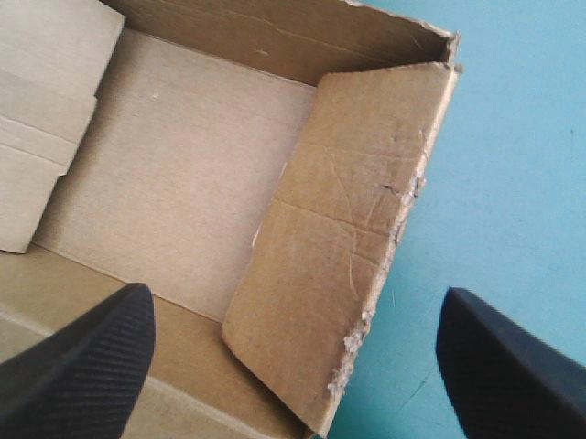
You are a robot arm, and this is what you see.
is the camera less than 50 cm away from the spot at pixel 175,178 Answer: yes
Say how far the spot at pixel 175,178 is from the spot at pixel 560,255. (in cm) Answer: ~25.3 cm
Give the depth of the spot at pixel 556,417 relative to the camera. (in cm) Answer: ~7.2 cm
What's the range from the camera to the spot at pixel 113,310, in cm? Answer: ~10.0 cm
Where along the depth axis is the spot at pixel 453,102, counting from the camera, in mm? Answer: ~303 mm
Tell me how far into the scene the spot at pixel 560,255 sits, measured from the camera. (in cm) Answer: ~28.6 cm
